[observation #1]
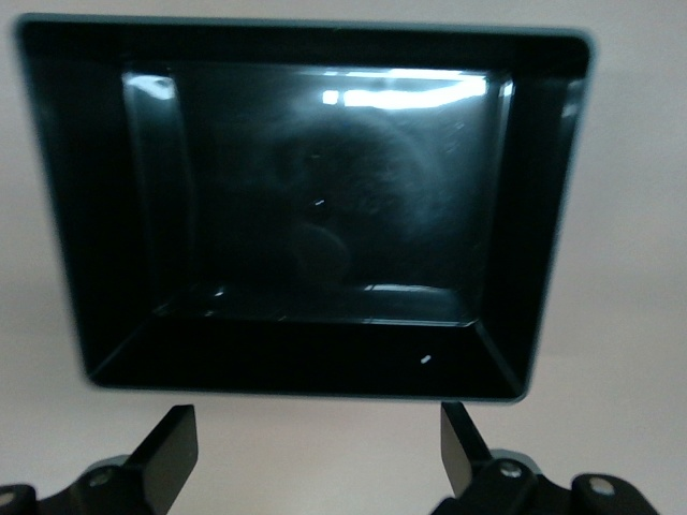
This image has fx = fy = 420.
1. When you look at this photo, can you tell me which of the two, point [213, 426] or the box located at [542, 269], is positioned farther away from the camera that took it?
point [213, 426]
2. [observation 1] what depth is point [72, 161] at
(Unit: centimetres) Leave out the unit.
28.0
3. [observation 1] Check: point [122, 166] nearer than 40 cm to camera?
yes
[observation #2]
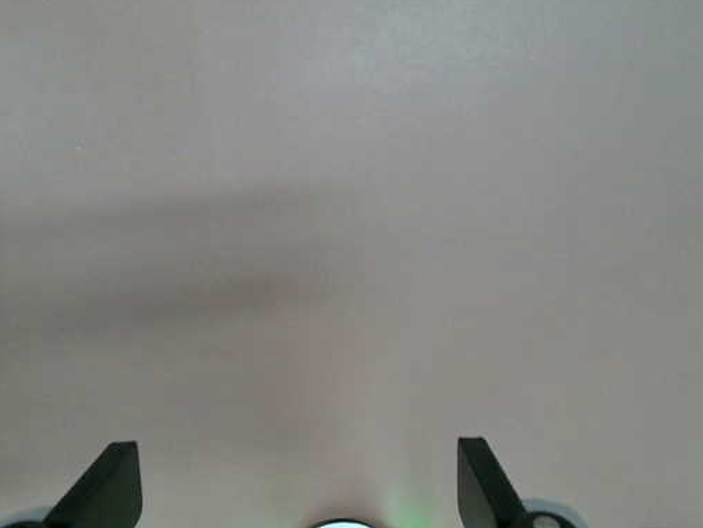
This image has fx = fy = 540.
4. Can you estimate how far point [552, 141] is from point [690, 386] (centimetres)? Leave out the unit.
37.3
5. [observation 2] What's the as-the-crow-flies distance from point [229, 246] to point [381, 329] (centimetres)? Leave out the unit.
20.8
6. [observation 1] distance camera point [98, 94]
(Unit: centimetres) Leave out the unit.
30.0
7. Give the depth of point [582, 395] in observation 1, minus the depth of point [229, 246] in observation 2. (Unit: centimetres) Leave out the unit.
-22.0
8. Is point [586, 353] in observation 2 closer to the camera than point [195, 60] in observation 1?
no
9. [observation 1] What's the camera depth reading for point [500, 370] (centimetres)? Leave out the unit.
32.0
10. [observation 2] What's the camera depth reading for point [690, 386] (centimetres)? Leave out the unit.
70.3
